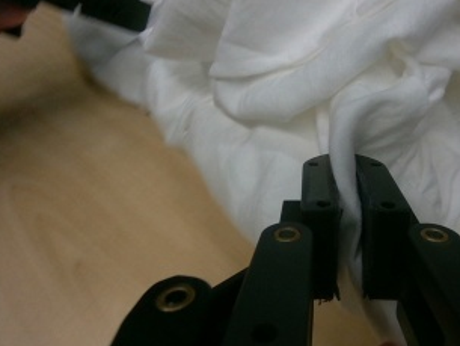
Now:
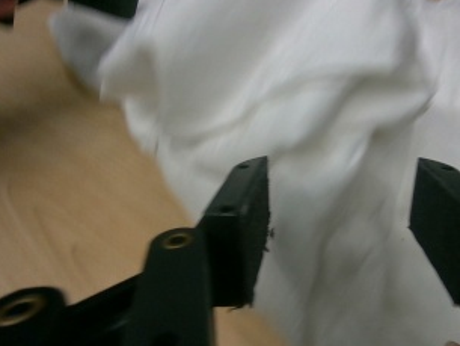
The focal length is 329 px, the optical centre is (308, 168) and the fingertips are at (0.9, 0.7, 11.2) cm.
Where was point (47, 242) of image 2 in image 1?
[49, 256]
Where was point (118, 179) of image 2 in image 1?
[126, 186]
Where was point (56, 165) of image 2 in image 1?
[61, 168]
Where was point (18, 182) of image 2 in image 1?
[22, 187]
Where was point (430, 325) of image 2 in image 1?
out of view
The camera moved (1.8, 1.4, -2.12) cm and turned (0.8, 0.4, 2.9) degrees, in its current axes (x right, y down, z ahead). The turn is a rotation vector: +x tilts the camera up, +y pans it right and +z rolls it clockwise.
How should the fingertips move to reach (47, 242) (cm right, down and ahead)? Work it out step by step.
Match in image 1: (49, 256)
Lens distortion: small
Corrected for the turn = (49, 256) rotated by (-0.8, -0.4, -2.9) degrees = (49, 275)
Parallax in y = 275 - 242 = 33 px
Pixels from centre = 275 - 168 = 107 px
Depth = (focal length × move down - pixels from centre × move ahead) / parallax = (329 × 1.4 - 107 × (-2.12)) / 33 = (460.6 - (-226.84)) / 33 = 687.44 / 33 = 20.8 cm
Right of the camera ≈ -16.7 cm
Down from the camera ≈ 4.7 cm
From the fingertips = (right, down, depth) - fingertips = (-16.7, 4.7, 20.8) - (0.9, 0.7, 11.2) = (-17.6, 4.0, 9.6) cm
Is that point where the fingertips would close? no
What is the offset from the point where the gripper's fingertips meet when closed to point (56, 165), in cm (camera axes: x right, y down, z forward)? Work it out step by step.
Match in image 1: (61, 168)
Lens distortion: small
Corrected for the turn = (61, 168) rotated by (-0.8, -0.4, -2.9) degrees = (58, 185)
Parallax in y = 185 - 165 = 20 px
Pixels from centre = 185 - 168 = 17 px
Depth = (focal length × move down - pixels from centre × move ahead) / parallax = (329 × 1.4 - 17 × (-2.12)) / 20 = (460.6 - (-36.04)) / 20 = 496.64 / 20 = 24.8 cm
Right of the camera ≈ -19.2 cm
Down from the camera ≈ -0.3 cm
From the fingertips = (right, down, depth) - fingertips = (-19.2, -0.3, 24.8) - (0.9, 0.7, 11.2) = (-20.1, -1.0, 13.6) cm
Is that point where the fingertips would close? no
